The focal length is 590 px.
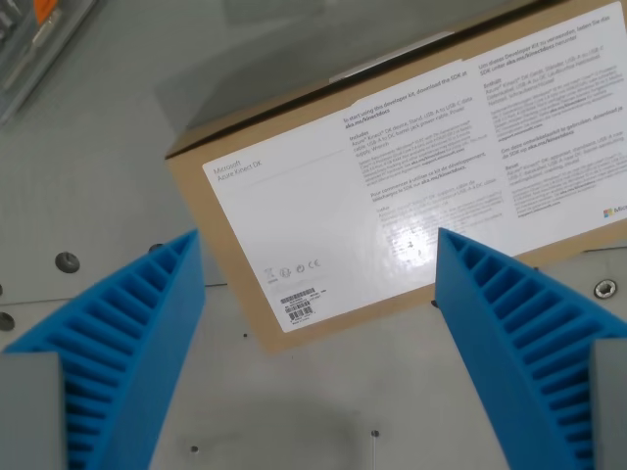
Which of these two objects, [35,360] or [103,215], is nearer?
[35,360]

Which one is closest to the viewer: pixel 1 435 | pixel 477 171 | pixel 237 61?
pixel 1 435

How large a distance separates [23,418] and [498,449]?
0.52 m

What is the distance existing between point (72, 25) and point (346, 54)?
6.68 inches

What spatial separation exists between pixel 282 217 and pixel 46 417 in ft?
0.94

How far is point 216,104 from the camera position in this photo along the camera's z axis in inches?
15.77

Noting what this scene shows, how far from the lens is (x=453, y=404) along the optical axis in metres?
0.51

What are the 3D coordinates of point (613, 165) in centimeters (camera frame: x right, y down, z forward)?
(17.8, -4.5, 35.8)

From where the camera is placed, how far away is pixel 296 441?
0.53 metres

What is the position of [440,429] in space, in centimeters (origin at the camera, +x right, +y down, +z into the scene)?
(10.9, 16.6, 52.5)

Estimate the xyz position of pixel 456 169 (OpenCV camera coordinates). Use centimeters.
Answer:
(8.4, -4.3, 35.6)

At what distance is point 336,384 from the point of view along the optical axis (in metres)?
0.50

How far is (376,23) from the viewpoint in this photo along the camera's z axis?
379 millimetres

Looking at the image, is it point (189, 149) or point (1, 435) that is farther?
point (189, 149)

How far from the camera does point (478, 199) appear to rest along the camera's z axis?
36.4 cm

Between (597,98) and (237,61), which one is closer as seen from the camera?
(597,98)

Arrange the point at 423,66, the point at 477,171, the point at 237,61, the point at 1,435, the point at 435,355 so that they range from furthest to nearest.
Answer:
the point at 435,355 → the point at 237,61 → the point at 477,171 → the point at 423,66 → the point at 1,435

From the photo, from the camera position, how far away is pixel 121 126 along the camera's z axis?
407mm

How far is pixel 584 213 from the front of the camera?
370 mm

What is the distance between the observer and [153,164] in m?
0.42

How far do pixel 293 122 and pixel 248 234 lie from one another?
0.252ft

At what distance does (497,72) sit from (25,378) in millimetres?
307

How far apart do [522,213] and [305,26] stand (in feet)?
0.59
